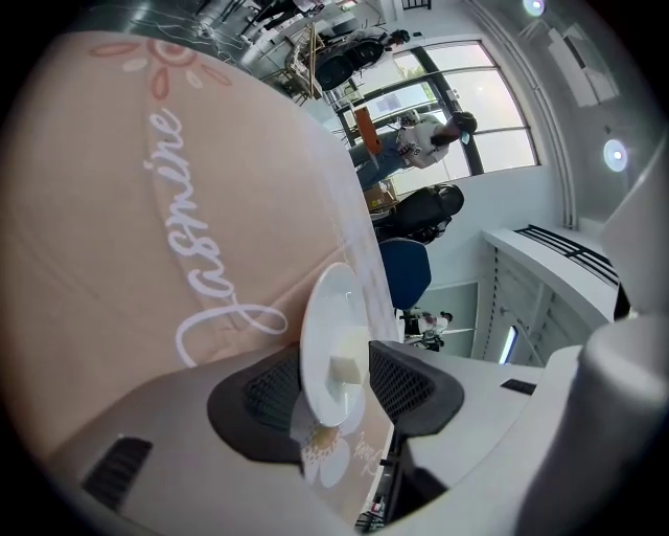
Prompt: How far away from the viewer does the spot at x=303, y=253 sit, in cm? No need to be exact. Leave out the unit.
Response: 13

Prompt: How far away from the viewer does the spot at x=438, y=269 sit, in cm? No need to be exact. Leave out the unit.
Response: 317

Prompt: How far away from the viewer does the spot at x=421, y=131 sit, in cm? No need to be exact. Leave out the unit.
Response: 89

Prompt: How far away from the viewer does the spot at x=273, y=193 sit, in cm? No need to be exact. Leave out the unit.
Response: 10

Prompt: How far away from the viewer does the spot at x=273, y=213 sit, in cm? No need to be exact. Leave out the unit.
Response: 10

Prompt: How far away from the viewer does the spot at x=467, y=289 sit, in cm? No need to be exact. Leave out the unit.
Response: 302

